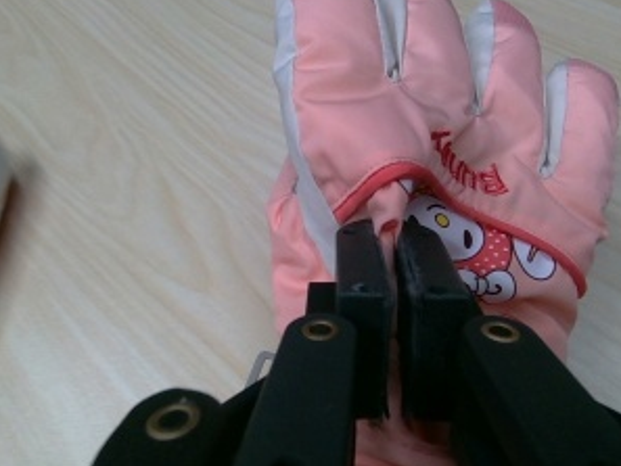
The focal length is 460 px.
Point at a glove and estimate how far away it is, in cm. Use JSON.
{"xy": [438, 138], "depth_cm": 11.6}
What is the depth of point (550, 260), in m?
0.11
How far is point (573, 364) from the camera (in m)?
0.15
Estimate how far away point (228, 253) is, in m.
0.20
